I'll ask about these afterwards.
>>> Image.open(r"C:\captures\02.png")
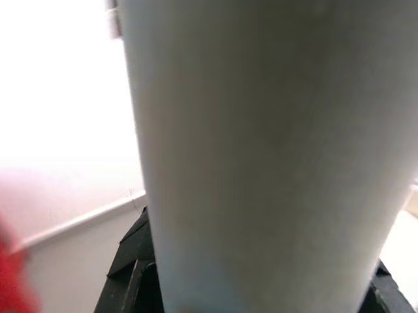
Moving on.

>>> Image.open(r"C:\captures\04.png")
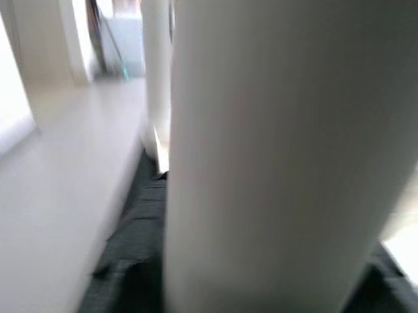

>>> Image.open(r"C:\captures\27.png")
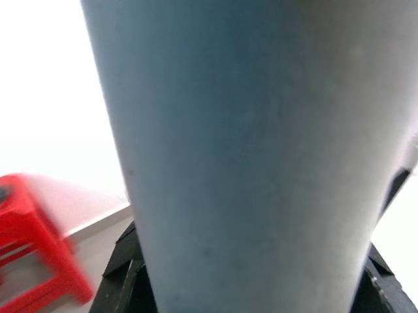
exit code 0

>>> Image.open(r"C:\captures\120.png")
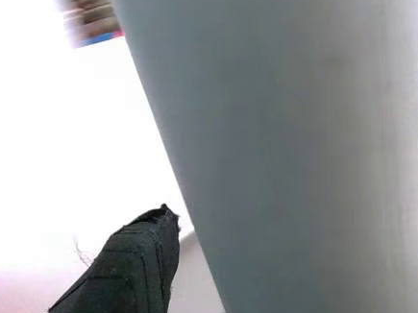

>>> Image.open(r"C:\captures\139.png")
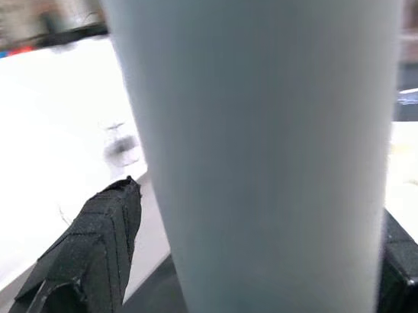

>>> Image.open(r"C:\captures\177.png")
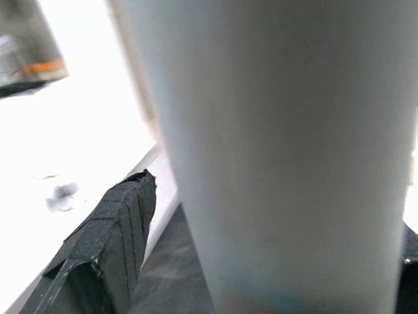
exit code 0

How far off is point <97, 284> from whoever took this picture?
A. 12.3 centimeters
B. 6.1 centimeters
B
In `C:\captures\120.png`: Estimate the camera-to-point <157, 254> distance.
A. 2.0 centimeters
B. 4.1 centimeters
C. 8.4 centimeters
C
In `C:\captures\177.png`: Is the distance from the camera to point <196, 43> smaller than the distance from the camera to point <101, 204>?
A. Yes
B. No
A
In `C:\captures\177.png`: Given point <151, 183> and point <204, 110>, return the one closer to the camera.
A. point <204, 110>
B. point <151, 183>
A
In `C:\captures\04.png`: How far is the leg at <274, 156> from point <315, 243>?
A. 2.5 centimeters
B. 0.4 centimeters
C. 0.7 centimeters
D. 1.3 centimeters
A
